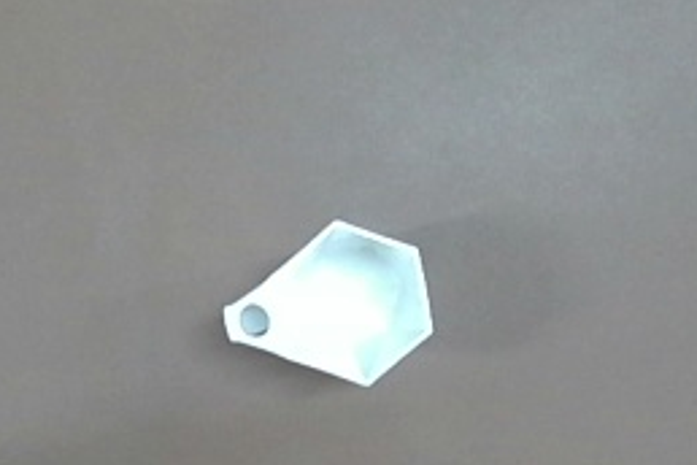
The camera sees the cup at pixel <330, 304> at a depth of 59cm.
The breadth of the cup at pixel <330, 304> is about 9cm.
